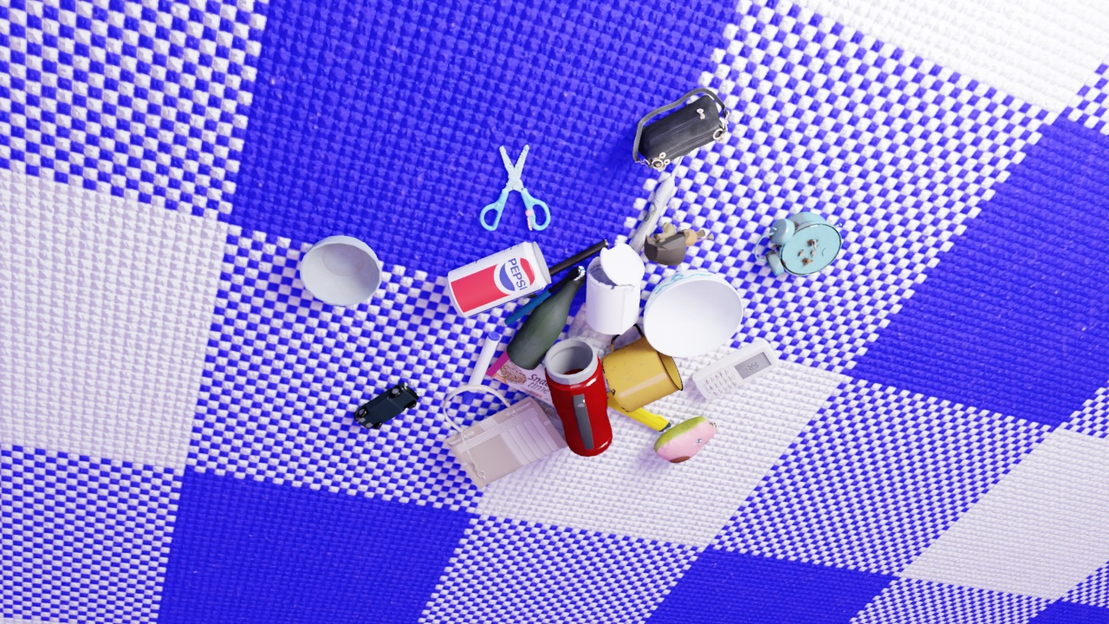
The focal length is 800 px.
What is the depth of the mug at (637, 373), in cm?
122.3
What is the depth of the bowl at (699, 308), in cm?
116.1
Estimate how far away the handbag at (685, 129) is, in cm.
98.3
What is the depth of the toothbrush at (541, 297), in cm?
113.5
